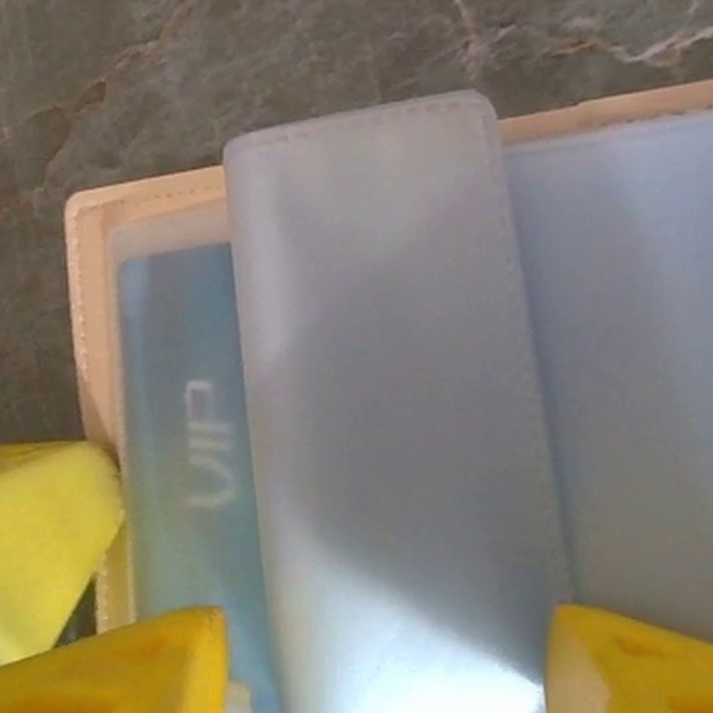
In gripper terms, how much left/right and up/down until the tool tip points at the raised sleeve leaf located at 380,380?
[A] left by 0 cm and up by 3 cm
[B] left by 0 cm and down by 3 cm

A

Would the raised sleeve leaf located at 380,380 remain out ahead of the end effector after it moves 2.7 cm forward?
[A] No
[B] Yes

A

